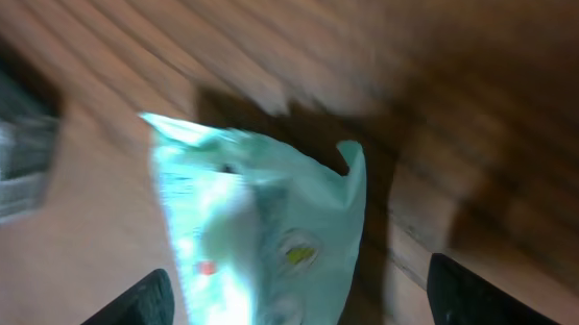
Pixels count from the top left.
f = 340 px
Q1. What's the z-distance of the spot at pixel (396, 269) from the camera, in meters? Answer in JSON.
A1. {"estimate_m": 0.11}

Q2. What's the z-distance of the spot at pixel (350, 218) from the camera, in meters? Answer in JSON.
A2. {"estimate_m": 0.10}

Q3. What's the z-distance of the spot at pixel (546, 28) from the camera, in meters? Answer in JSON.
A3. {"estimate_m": 0.08}

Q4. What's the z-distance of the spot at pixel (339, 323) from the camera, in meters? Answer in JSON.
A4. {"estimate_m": 0.13}

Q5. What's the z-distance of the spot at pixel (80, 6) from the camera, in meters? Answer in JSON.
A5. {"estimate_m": 0.14}

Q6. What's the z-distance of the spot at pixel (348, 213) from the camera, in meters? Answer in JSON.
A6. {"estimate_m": 0.10}

